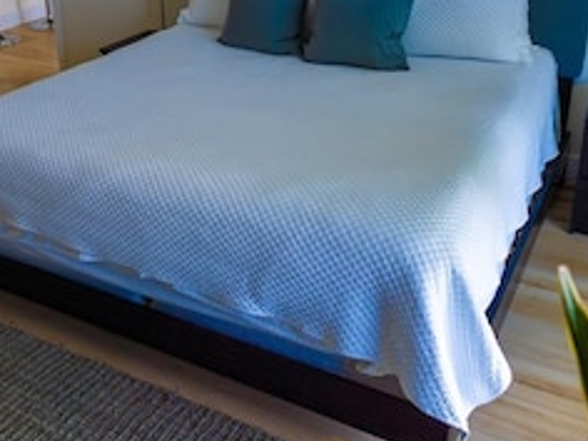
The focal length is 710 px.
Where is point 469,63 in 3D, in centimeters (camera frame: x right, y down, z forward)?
(70, -65, 289)

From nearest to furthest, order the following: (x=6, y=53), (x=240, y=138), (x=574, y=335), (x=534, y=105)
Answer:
(x=574, y=335)
(x=240, y=138)
(x=534, y=105)
(x=6, y=53)

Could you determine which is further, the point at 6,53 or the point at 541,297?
the point at 6,53

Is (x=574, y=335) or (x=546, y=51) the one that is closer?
(x=574, y=335)

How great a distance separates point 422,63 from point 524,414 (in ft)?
4.51

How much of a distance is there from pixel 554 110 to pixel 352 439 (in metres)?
1.59

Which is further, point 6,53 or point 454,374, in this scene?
point 6,53

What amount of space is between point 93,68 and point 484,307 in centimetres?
184

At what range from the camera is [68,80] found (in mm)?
2641

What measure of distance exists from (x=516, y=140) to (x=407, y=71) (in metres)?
0.69

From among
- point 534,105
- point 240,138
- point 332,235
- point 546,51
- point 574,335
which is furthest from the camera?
point 546,51

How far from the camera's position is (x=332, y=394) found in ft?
6.36

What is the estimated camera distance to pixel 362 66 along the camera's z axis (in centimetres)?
284

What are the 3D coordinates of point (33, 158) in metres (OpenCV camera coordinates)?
(-0.80, -0.19, 2.09)

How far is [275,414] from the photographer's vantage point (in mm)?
2169

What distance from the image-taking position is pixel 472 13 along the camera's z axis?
9.48 ft

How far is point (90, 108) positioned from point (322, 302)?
1.13m

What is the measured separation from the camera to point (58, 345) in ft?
7.88

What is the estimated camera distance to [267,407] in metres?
2.19

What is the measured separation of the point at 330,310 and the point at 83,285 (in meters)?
0.89

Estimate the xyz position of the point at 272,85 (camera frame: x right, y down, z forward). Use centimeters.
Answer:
(-9, -51, 265)

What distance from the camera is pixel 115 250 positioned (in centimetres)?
201

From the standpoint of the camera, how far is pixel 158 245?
1931 millimetres
